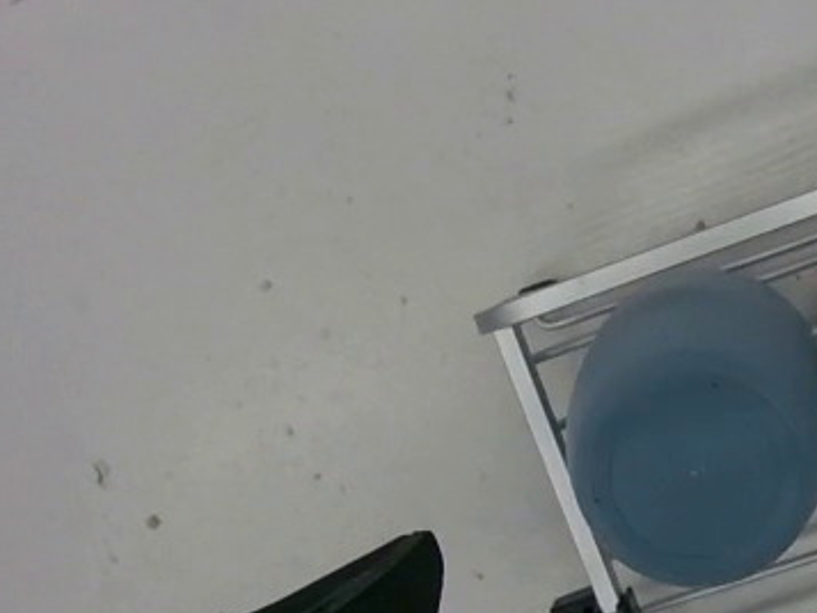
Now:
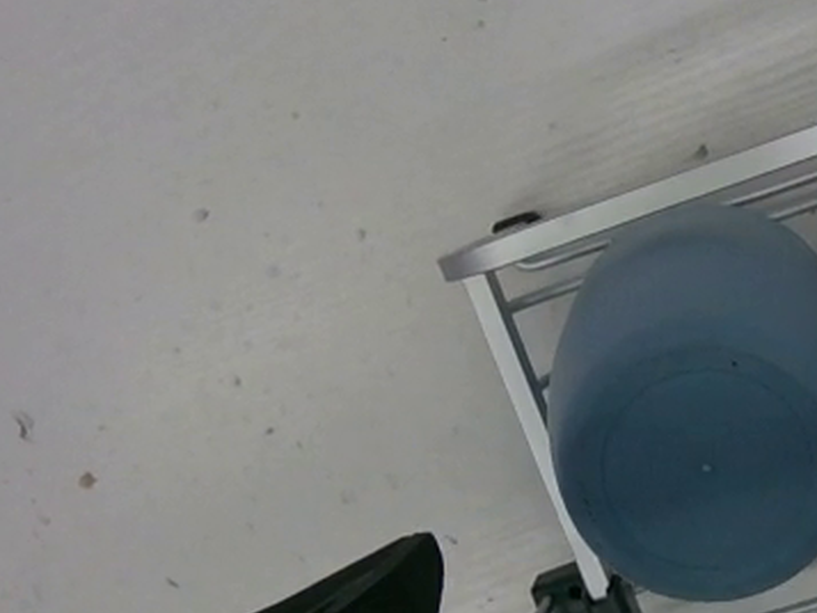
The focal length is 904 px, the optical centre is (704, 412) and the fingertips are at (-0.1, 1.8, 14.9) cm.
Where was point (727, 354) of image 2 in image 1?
[709, 377]
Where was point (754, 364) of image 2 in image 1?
[730, 384]
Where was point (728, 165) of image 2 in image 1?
[720, 232]
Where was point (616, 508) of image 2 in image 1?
[621, 509]
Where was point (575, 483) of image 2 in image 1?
[588, 485]
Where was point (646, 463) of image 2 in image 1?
[645, 468]
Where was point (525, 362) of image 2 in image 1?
[546, 405]
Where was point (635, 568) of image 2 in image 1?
[636, 559]
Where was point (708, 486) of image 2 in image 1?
[696, 486]
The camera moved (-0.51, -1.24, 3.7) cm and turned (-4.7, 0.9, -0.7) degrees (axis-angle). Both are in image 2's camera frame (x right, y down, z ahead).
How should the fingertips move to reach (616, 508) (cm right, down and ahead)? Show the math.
Match in image 1: (621, 509)
Lens distortion: small
With the camera's turn undone = (621, 509) rotated by (4.7, -0.9, 0.7) degrees = (606, 433)
Disparity in y = 433 - 508 = -75 px
Pixels from centre = 433 - 412 = 21 px
Depth = (focal length * move down - pixels from centre * move ahead) / disparity = (904 * (-1.24) - 21 * 3.7) / (-75) = (-1120.96 - 77.7) / (-75) = -1198.66 / (-75) = 16.0 cm
Right of the camera = (x - centre x) * depth / focal length = (616 - 704) * 16.0 / 904 = -1.6 cm
Down from the camera = (y - centre y) * depth / focal length = (508 - 412) * 16.0 / 904 = 1.7 cm
From the fingertips = (right, down, depth) - fingertips = (-1.6, 1.7, 16.0) - (-0.1, 1.8, 14.9) = (-1.5, -0.1, 1.1) cm
If I closed now, would that point be between the fingertips? maybe
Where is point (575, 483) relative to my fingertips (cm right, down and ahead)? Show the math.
Match in image 1: (588, 485)
Lens distortion: small
With the camera's turn undone = (588, 485) rotated by (4.7, -0.9, 0.7) degrees = (573, 409)
Disparity in y = 409 - 483 = -74 px
Pixels from centre = 409 - 412 = -3 px
Depth = (focal length * move down - pixels from centre * move ahead) / disparity = (904 * (-1.24) - (-3) * 3.7) / (-74) = (-1120.96 - (-11.1)) / (-74) = -1109.86 / (-74) = 15.0 cm
Right of the camera = (x - centre x) * depth / focal length = (575 - 704) * 15.0 / 904 = -2.1 cm
Down from the camera = (y - centre y) * depth / focal length = (483 - 412) * 15.0 / 904 = 1.2 cm
From the fingertips = (right, down, depth) - fingertips = (-2.1, 1.2, 15.0) - (-0.1, 1.8, 14.9) = (-2.0, -0.6, 0.1) cm
If I closed now, would that point be between the fingertips? maybe
